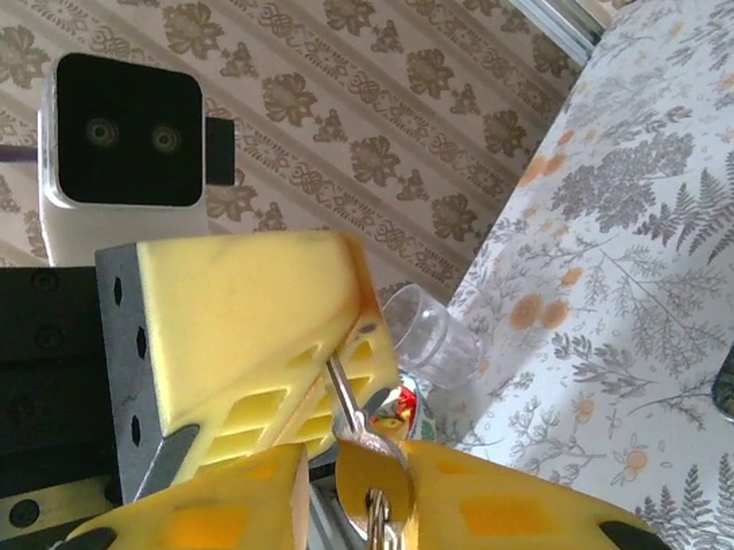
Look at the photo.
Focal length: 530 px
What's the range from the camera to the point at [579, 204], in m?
0.535 metres
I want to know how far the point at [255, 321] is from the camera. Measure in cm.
8.4 centimetres
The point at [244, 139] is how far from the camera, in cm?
64.0 centimetres
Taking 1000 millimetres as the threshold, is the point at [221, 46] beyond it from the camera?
no
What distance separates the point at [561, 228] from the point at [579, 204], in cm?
3.0 centimetres
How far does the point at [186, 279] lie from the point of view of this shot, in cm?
8.6 centimetres
